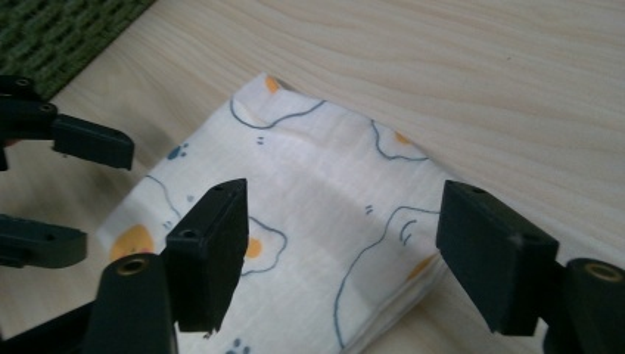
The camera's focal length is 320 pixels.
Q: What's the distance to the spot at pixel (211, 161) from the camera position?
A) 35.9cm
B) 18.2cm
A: B
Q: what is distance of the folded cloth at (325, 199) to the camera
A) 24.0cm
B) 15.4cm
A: B
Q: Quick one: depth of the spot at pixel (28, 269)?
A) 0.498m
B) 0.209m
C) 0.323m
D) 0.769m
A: B
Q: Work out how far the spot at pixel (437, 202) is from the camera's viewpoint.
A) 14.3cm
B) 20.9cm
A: A
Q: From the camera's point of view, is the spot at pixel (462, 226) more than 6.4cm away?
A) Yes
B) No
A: A
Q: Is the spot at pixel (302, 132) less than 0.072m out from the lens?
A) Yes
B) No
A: B
